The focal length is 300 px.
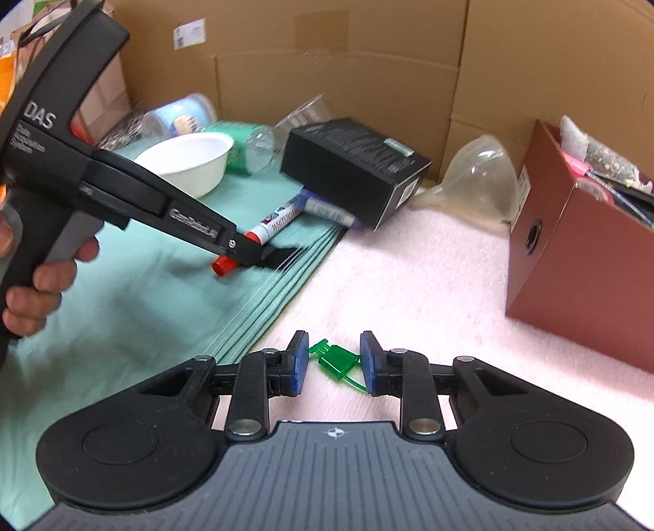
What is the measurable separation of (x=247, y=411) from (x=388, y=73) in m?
0.35

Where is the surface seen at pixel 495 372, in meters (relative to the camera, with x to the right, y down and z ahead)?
(0.049, 0.032, 0.079)

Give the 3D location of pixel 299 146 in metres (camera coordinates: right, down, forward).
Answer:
(-0.025, -0.097, 0.236)

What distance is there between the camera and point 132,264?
0.720ft

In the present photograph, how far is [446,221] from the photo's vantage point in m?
0.28

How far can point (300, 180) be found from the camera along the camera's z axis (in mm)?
251

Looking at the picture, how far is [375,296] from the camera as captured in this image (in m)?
0.21

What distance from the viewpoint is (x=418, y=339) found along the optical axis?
0.18 m

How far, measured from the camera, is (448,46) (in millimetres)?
243

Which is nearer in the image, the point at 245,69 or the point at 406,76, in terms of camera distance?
the point at 406,76

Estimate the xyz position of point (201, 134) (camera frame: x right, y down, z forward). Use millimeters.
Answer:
(-156, -160, 326)

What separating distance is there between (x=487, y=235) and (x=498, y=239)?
12mm

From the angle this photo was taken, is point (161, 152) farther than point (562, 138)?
Yes

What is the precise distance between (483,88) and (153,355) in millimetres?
370

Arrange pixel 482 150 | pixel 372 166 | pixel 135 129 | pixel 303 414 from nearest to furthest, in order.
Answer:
pixel 303 414 < pixel 372 166 < pixel 482 150 < pixel 135 129

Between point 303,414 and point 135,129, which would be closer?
point 303,414

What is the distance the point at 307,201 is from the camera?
257mm

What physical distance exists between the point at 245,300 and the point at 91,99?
1.771ft

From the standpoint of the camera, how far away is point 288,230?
10.11 inches

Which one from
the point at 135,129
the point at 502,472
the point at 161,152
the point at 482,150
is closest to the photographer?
the point at 502,472

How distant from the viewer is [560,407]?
0.174 ft

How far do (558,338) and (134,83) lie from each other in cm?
74.8

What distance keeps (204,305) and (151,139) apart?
0.32 meters
